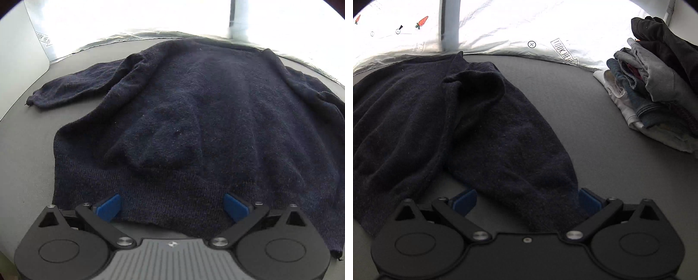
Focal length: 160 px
lens-to-spot at pixel [75, 214] distance ... 8 cm
lens-to-spot at pixel [128, 46] distance ... 48 cm
the spot at pixel [133, 31] compared to the spot at pixel [122, 270], nearer ... the spot at pixel [122, 270]
